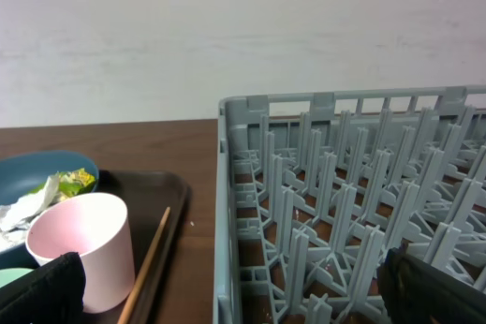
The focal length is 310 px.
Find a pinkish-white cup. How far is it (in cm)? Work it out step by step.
Position in the image: (82, 226)
Edge pixels: (54, 205), (132, 286)
Span in the image = sqrt((132 - 54)^2 + (286 - 205)^2) = 112 px
Real span: about 9.8 cm
Depth = focal length * real span / span in the image = 310 * 9.8 / 112 = 27.1 cm
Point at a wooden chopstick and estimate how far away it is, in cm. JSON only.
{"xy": [128, 308], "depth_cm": 26.1}
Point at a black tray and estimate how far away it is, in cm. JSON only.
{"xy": [151, 191], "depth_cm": 41.4}
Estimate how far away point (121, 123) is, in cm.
62.2
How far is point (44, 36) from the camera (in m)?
0.538
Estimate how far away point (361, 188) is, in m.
0.376
